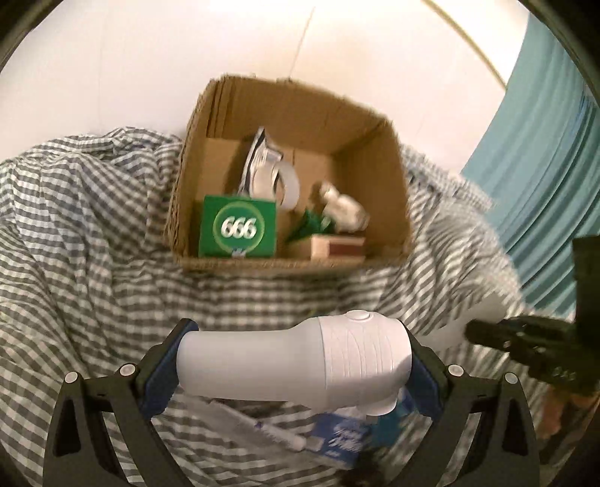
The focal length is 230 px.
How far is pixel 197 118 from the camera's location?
0.194 meters

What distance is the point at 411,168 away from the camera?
0.474m

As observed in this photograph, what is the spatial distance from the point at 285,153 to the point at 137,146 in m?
0.277

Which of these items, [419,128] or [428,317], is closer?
[428,317]

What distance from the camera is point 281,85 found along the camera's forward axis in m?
0.228

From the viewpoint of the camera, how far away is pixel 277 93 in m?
0.241

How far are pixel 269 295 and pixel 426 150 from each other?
622mm

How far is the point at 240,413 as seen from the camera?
19.5cm

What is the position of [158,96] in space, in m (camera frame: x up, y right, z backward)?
(0.293, -0.245, -0.295)

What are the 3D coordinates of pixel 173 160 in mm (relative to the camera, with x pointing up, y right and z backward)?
(154, -192, -316)

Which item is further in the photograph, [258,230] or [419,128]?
[419,128]

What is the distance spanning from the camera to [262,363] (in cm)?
8.2

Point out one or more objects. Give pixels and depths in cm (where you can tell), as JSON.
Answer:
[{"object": "open cardboard box", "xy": [293, 264], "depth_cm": 22.1}, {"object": "blue pack", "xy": [338, 442], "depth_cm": 17.5}, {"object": "pen", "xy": [259, 427], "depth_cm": 18.9}, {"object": "teal curtain", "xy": [544, 150]}]

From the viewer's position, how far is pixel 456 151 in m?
0.562

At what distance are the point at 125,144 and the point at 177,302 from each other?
31.0 centimetres

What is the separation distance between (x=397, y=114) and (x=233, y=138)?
41.3cm

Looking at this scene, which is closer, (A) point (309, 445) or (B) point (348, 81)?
(A) point (309, 445)

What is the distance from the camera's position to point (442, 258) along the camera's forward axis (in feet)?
1.279
